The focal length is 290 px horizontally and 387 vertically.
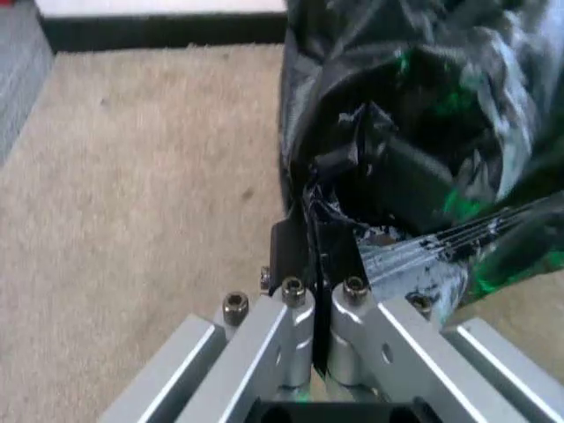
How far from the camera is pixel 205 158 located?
18.02 inches

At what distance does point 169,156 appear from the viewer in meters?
0.45

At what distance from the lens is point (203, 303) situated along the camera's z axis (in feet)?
1.12

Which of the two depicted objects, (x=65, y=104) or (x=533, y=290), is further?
(x=65, y=104)

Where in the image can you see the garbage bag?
(423, 132)

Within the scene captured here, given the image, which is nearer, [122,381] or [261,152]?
[122,381]

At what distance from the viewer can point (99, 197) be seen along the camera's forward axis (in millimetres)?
398

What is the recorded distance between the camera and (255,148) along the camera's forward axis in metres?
0.47

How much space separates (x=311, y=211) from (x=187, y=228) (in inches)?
11.99

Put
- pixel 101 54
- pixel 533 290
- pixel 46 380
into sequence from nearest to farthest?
pixel 46 380
pixel 533 290
pixel 101 54

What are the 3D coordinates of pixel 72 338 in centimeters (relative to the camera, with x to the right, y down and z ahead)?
(-22.6, 10.1, 30.4)

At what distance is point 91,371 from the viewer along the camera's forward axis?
0.29 metres

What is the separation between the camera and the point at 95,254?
13.99 inches

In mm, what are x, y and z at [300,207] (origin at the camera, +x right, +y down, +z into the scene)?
(8, -2, 125)

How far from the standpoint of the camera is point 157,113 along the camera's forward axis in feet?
1.62

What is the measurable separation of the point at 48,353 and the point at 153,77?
38.8cm

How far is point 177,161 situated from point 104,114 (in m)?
0.16

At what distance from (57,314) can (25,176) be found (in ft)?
0.63
